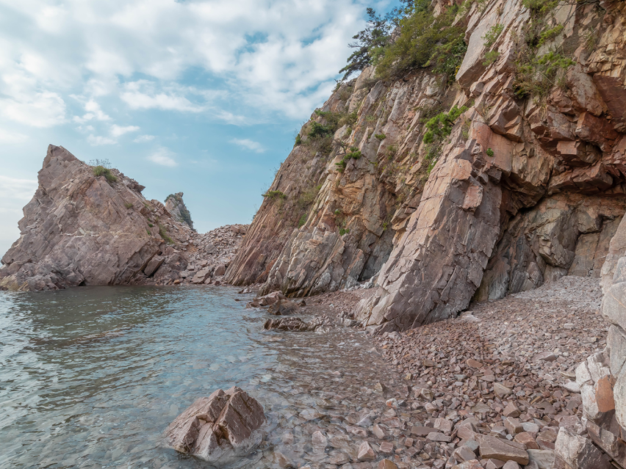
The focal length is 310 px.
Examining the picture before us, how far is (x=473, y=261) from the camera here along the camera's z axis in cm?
1310

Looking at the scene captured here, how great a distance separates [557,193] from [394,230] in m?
9.17

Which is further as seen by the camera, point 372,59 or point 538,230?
point 372,59

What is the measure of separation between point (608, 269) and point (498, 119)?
7538 mm

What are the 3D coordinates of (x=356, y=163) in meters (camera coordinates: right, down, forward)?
(3.21, -5.32, 23.07)

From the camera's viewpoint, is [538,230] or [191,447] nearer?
[191,447]

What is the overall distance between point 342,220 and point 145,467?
768 inches

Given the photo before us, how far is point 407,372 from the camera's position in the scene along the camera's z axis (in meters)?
8.09

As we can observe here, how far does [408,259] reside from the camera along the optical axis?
12.7 meters

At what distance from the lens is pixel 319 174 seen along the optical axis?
100 feet

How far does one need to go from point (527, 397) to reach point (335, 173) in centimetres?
1994

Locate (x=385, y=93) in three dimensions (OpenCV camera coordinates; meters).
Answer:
(5.73, -11.28, 24.82)

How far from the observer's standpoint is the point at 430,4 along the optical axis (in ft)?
73.9

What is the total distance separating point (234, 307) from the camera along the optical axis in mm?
18261

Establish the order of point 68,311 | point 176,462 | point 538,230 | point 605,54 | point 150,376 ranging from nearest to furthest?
point 176,462, point 150,376, point 605,54, point 538,230, point 68,311

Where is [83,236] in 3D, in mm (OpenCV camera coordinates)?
(-23420, 209, 30399)

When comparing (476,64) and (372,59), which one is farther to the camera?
(372,59)

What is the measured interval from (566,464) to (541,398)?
247 centimetres

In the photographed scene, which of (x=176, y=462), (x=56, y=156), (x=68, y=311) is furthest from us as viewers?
(x=56, y=156)

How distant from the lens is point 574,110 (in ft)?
39.5

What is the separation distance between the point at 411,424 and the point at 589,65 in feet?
44.7

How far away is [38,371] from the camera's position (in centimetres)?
853

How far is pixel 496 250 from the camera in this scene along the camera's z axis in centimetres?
1437
